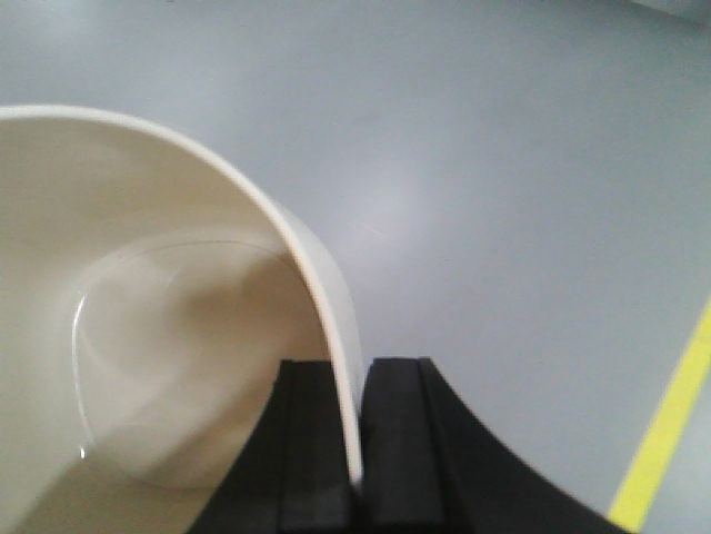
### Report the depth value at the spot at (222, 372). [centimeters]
19.5 cm or so.

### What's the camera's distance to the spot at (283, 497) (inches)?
Roughly 3.0 in from the viewpoint.

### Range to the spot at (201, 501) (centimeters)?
Around 18.1 cm.

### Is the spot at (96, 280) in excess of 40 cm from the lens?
No.

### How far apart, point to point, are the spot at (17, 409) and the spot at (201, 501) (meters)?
The distance is about 0.065 m.

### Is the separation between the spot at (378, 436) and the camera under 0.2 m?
Yes.

